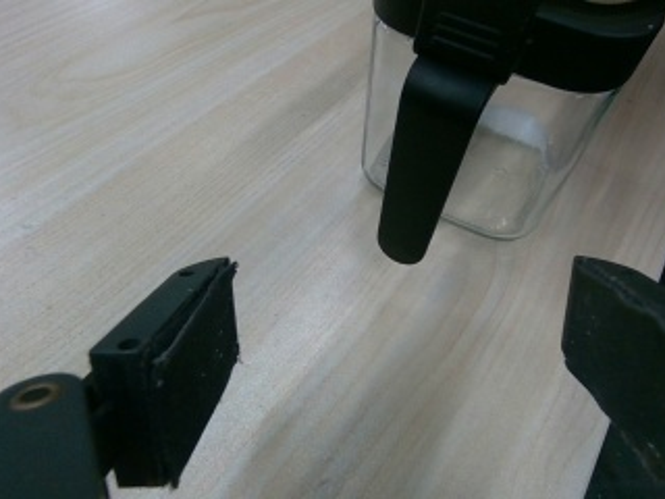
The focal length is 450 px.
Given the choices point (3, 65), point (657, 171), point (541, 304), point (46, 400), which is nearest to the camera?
point (46, 400)

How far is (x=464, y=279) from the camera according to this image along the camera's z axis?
15.7 cm

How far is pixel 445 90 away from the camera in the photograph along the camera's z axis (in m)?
0.100

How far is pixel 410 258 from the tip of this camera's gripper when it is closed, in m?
0.024

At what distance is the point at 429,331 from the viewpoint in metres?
0.145

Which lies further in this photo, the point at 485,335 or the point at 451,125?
the point at 485,335

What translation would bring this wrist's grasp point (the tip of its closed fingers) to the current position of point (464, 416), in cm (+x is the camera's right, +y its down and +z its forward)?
(2.1, 4.2, 1.7)

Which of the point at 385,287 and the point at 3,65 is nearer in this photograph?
the point at 385,287

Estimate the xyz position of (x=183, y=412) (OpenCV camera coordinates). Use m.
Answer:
(-0.024, 0.027, 0.075)

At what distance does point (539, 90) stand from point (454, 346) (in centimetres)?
7.9

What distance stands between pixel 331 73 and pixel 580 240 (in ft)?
0.458

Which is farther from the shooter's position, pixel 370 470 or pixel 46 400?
pixel 370 470

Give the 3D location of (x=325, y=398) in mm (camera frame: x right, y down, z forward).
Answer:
(-2, 44, 133)

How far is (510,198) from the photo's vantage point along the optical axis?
145mm

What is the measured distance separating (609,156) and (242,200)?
163 mm

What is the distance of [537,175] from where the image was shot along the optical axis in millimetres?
135

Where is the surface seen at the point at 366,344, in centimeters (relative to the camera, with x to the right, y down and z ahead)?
(1.1, 3.0, 14.2)

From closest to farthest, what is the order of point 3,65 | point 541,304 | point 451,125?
point 451,125
point 541,304
point 3,65

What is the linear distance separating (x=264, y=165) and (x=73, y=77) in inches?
4.21

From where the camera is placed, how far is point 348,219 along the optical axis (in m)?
0.171

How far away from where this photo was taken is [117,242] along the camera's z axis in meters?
0.163

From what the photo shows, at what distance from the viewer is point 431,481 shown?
120mm

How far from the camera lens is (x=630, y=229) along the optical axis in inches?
6.71

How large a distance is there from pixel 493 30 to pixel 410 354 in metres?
0.093

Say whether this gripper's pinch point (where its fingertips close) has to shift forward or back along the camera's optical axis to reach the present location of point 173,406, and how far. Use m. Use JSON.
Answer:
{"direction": "back", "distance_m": 0.041}

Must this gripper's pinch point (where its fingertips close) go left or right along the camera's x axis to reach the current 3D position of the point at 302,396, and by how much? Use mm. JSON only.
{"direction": "left", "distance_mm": 27}

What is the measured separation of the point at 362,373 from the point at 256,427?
1.34 inches
